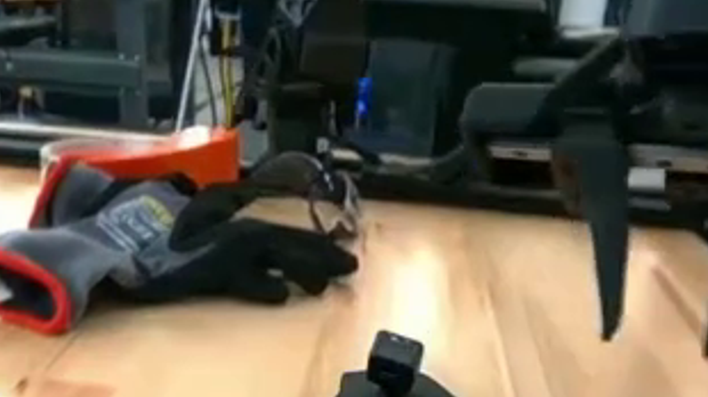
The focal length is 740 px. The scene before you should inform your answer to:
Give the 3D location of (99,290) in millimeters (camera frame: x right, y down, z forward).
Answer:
(-149, 54, 424)

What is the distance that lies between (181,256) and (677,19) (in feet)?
0.98

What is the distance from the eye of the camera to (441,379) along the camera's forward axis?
1.255 feet

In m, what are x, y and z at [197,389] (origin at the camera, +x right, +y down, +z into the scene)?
(-0.077, 0.093, 0.351)

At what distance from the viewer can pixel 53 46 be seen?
2.60 m

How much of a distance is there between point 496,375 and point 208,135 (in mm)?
326

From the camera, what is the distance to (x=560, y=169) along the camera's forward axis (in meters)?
0.31

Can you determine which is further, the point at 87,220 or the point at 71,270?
the point at 87,220

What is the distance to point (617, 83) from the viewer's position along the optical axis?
31.3 centimetres

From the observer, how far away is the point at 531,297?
501 mm

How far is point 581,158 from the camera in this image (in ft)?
1.01

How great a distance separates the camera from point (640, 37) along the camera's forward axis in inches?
10.63

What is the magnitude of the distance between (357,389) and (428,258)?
1.507 ft

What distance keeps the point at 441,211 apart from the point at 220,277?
28.2 centimetres

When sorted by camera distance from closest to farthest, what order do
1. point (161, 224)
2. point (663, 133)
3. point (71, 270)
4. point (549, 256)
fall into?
1. point (663, 133)
2. point (71, 270)
3. point (161, 224)
4. point (549, 256)

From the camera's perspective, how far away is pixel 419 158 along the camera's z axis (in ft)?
2.48

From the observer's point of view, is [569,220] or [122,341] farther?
[569,220]

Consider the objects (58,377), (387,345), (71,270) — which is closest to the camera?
(387,345)

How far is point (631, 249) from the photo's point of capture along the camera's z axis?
62.1cm

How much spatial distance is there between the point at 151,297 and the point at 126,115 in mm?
2188

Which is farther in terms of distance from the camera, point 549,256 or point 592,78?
point 549,256

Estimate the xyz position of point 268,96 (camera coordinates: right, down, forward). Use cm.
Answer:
(-7.6, -8.8, 66.0)

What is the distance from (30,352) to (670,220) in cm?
55.2
